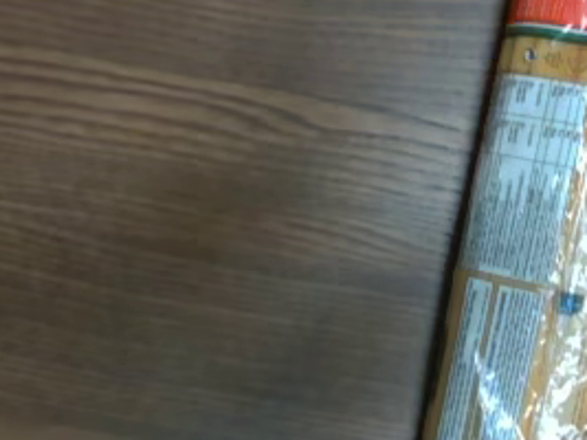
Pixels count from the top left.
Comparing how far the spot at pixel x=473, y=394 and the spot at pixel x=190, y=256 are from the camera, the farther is the spot at pixel x=190, y=256.
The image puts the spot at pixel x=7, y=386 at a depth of 34.0 cm.
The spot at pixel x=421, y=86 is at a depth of 31.1 cm.
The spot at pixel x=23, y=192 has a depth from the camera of 33.4 cm.
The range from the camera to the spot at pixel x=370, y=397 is 32.2 cm.
